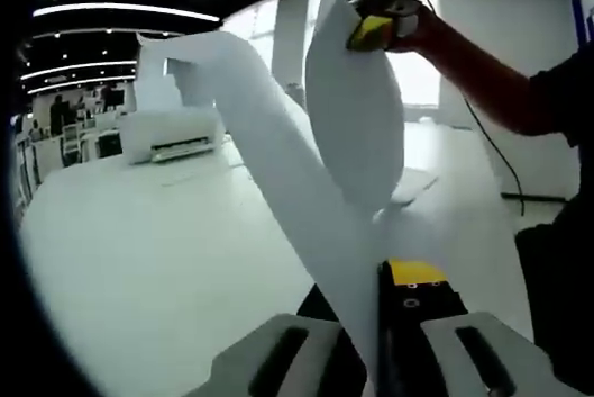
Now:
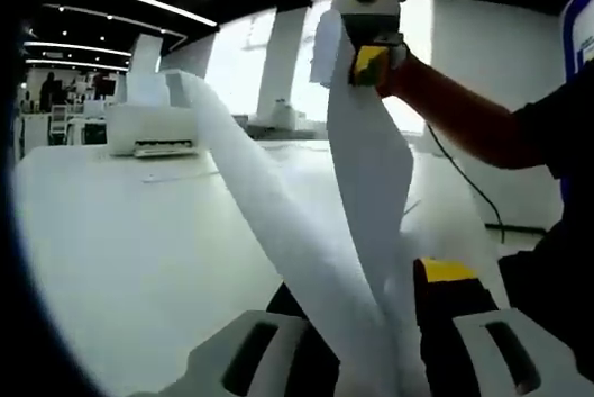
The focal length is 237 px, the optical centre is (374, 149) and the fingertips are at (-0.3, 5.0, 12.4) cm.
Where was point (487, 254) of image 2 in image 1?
[504, 232]
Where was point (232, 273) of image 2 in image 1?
[261, 269]
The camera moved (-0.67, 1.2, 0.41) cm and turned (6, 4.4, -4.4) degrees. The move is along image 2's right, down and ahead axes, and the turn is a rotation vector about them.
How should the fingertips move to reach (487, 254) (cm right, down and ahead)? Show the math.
Match in image 1: (504, 232)
Lens distortion: too large to triangulate
Depth ≈ 24.9 cm
Right of the camera ≈ 14.0 cm
Down from the camera ≈ 13.0 cm
Offset = (right, down, depth) - fingertips = (14.0, 13.0, 24.9) - (-0.3, 5.0, 12.4) = (14.3, 8.0, 12.5) cm
Would the fingertips close on that exact spot? no
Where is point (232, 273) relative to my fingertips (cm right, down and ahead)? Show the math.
Match in image 1: (261, 269)
Lens distortion: too large to triangulate
Depth ≈ 16.0 cm
Right of the camera ≈ -12.5 cm
Down from the camera ≈ 10.9 cm
Offset = (right, down, depth) - fingertips = (-12.5, 10.9, 16.0) - (-0.3, 5.0, 12.4) = (-12.2, 5.9, 3.6) cm
Would the fingertips close on that exact spot? no
